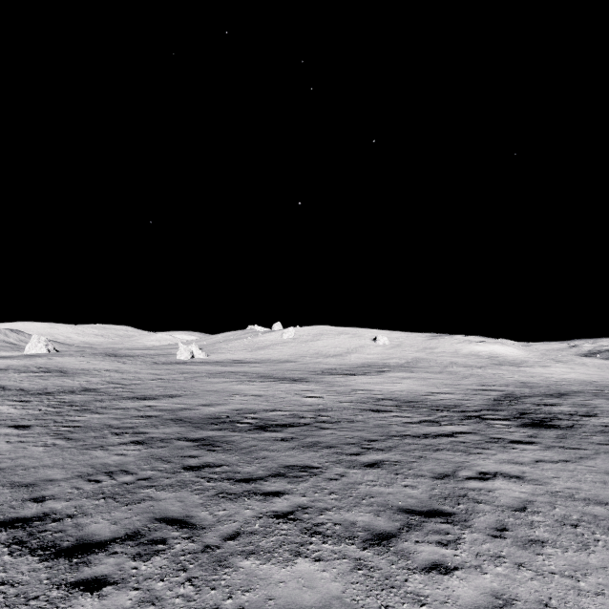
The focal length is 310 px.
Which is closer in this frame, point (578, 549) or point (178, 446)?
point (578, 549)

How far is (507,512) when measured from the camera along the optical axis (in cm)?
732

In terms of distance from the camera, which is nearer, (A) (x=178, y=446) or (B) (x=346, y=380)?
(A) (x=178, y=446)

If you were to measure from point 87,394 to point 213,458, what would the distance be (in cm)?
1816

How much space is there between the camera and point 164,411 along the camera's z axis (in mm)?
17667

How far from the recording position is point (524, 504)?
7701mm

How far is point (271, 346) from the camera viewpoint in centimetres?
7250

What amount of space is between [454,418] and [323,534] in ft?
44.8

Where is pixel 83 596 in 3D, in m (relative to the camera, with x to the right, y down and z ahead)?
(-3.40, 4.52, 4.68)

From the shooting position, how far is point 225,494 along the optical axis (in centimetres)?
794

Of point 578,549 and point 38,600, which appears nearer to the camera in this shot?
point 38,600

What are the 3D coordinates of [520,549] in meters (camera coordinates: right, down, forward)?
(4.24, 4.83, 5.95)

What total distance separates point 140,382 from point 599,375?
62.7 m

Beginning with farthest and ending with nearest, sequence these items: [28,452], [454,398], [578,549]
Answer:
[454,398]
[28,452]
[578,549]

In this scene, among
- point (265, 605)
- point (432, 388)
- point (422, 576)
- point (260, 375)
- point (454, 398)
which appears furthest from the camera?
point (260, 375)

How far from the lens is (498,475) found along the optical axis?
943 cm

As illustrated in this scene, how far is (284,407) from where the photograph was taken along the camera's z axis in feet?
64.6

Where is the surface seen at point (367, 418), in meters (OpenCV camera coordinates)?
(3.52, 6.41, 16.85)

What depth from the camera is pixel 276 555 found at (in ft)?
18.6

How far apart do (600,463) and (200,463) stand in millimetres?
13788

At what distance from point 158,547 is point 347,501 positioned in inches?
170

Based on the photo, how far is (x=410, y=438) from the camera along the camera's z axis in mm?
13220

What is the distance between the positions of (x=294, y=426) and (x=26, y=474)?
9.82 metres
